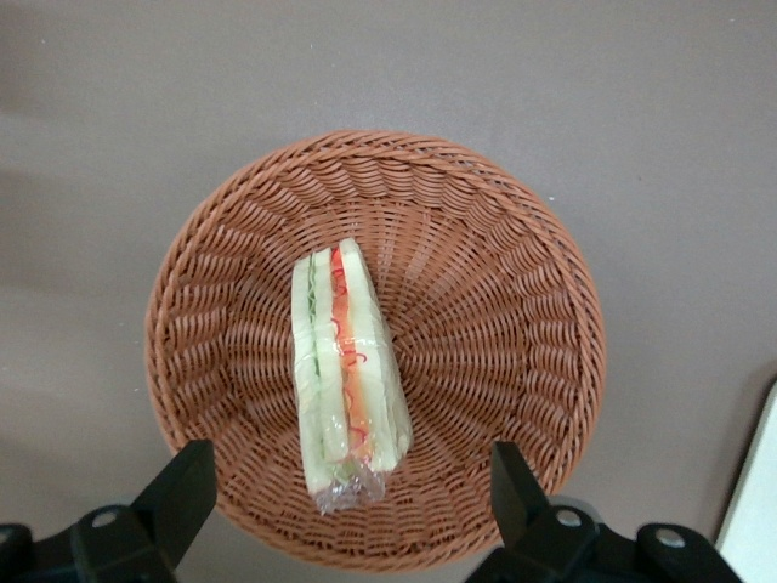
the basket at (487, 294) left or right of hand: right
Wrist-cam up/down from the tool axis toward the basket at (487, 294): up
the basket at (487, 294) z distance from camera (inches): 12.9
